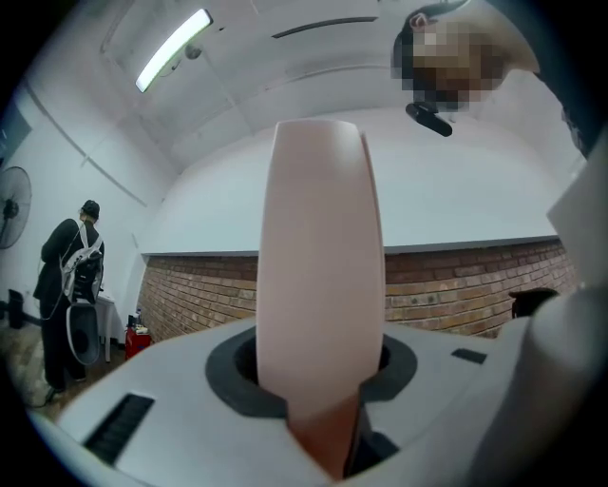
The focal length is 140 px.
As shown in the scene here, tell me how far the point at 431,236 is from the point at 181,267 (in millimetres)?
1833

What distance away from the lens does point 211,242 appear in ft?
2.90

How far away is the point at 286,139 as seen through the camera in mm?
76

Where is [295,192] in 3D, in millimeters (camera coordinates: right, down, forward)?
(-6, -25, 71)

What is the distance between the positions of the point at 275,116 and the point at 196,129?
1249mm

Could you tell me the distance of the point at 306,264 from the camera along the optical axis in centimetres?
6.4

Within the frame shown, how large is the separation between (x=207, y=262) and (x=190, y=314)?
43.2cm

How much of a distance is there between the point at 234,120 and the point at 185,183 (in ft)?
3.72

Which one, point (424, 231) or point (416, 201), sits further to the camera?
point (416, 201)

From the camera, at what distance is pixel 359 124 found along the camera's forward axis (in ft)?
3.42

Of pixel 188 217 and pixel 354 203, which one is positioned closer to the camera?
pixel 354 203

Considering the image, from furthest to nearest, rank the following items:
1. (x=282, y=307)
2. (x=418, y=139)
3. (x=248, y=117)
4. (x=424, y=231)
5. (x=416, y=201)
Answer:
(x=248, y=117) → (x=418, y=139) → (x=416, y=201) → (x=424, y=231) → (x=282, y=307)

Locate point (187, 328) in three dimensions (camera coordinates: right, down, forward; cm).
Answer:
(-90.1, 65.2, 79.4)

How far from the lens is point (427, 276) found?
569mm

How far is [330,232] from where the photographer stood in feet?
0.22

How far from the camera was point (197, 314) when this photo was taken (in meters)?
0.83

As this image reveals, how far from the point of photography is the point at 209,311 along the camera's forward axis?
2.659ft

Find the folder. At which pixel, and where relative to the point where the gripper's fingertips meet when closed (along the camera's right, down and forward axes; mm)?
(318, 257), offset (-3, -47, -45)
